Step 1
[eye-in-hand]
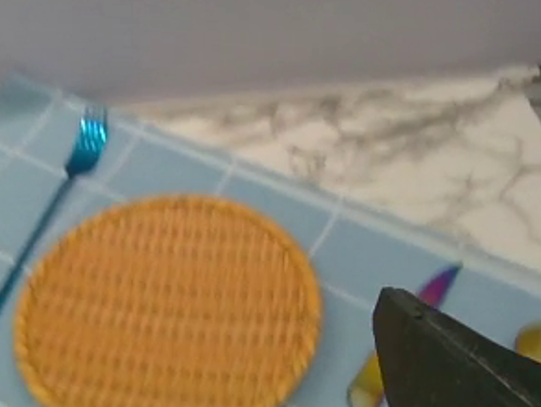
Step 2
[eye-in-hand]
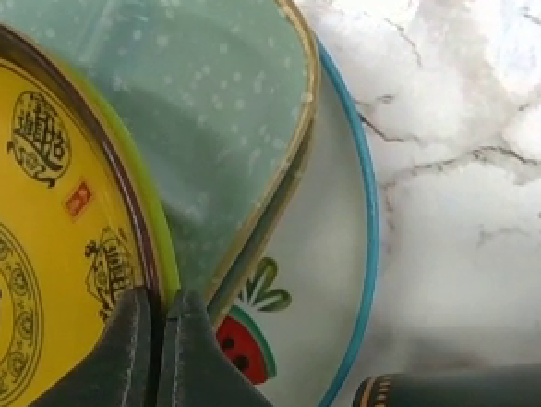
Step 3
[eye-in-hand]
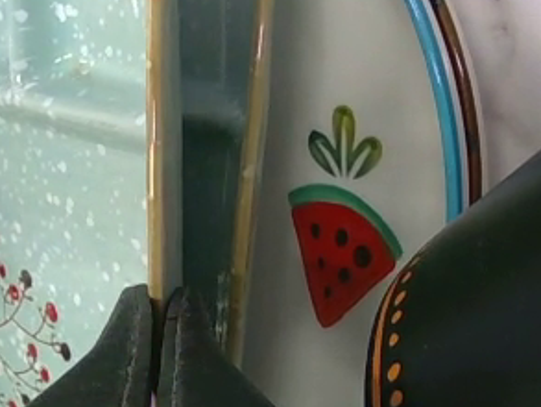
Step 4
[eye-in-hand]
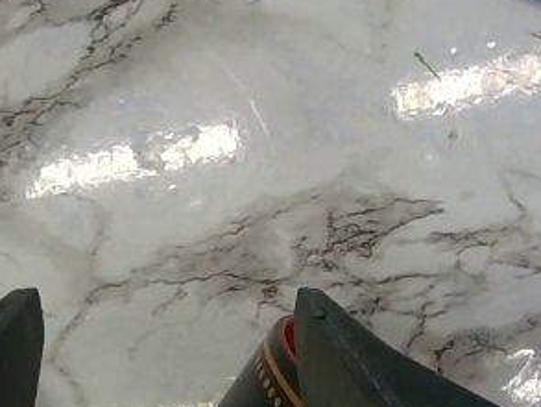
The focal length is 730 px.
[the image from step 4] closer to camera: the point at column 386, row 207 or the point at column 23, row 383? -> the point at column 23, row 383
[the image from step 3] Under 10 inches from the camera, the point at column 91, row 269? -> yes
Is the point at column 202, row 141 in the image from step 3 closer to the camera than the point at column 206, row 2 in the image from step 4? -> yes
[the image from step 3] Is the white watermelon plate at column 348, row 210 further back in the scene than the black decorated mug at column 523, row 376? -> yes
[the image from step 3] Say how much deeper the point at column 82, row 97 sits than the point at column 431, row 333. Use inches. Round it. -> about 4 inches
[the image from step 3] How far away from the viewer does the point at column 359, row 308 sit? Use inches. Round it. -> about 7 inches
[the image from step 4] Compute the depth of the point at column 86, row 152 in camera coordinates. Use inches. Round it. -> about 11 inches
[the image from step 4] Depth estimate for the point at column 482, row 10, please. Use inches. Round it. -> about 10 inches
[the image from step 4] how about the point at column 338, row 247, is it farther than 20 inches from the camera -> no
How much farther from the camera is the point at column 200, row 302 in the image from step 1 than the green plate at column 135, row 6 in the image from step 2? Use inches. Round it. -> 9 inches
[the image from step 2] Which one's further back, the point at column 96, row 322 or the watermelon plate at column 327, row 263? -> the watermelon plate at column 327, row 263
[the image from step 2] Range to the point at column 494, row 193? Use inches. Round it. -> about 9 inches
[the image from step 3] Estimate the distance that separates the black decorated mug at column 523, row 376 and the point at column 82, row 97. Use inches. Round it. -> about 5 inches
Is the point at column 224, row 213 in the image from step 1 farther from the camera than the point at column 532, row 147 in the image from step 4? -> yes
